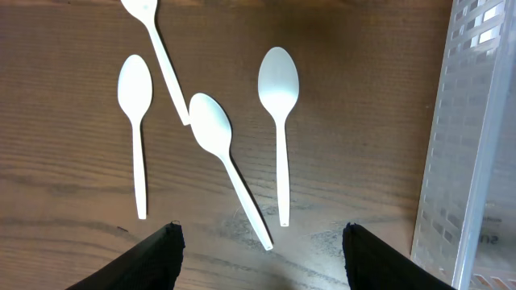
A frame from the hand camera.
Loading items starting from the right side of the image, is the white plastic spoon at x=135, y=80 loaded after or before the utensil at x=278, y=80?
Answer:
after
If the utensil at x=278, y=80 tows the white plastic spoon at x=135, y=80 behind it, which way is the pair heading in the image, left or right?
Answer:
right
